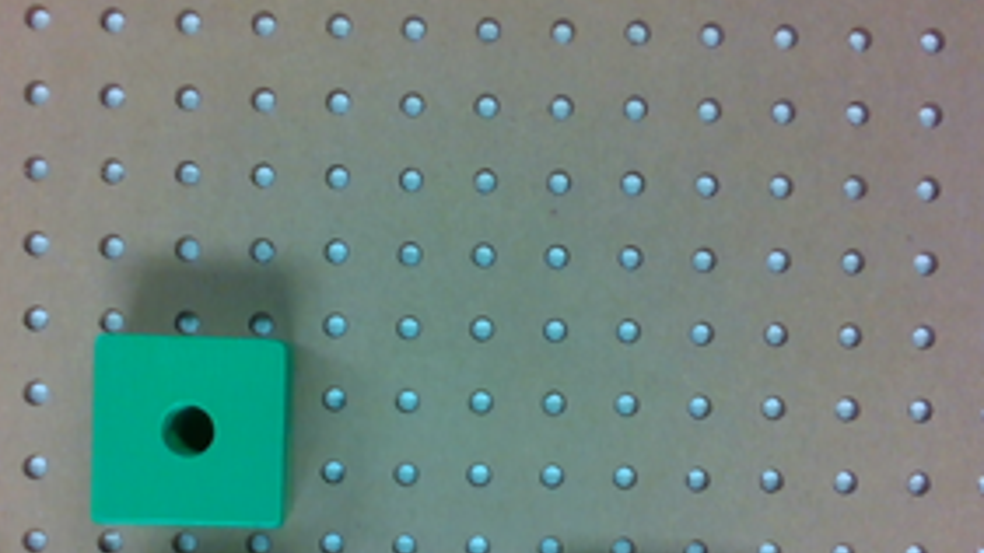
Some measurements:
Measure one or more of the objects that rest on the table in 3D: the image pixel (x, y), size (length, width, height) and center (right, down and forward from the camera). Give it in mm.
1. green cube block: [187, 432]; [61, 60, 32]; [-96, 51, 348] mm

